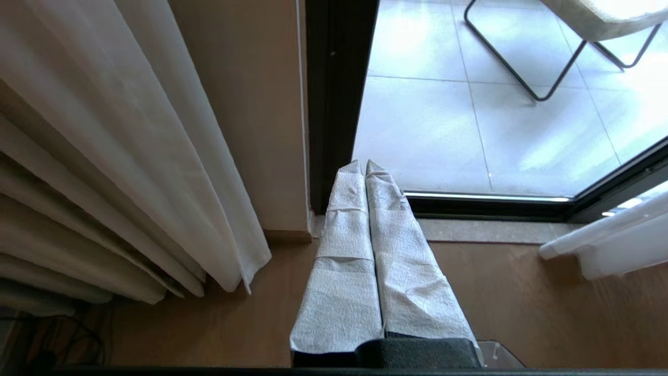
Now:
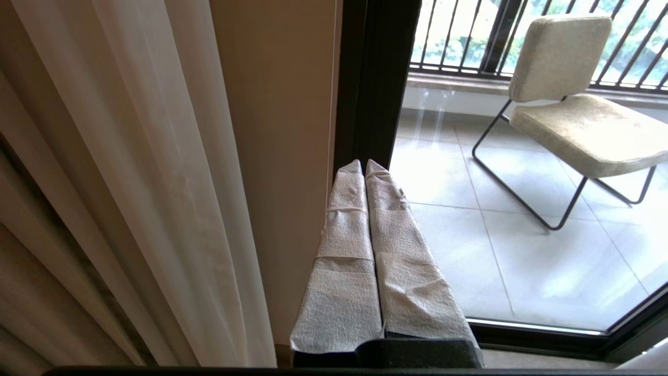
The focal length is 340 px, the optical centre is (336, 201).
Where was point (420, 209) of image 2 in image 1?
[404, 84]
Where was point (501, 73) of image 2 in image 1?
out of view
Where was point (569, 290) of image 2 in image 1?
[546, 161]
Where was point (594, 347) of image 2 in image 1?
[560, 211]
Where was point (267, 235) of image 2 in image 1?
[239, 132]
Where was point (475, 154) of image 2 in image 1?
[467, 17]
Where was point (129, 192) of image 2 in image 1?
[56, 105]
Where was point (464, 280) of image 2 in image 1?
[447, 156]
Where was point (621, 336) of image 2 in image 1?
[586, 201]
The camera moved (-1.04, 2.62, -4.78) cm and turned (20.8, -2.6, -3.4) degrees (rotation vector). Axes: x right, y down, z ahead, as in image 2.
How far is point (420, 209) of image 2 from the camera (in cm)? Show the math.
Match in image 1: (404, 84)
Lens distortion: small
Corrected for the turn = (404, 84) rotated by (-20.8, 2.6, 3.4) degrees = (419, 216)
Parallax in y = 216 − 209 = 7 px, too small to triangulate
Estimated depth ≈ 166.6 cm
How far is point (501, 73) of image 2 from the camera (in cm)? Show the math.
Match in image 1: out of view, so can't triangulate
Estimated depth ≈ 207.6 cm
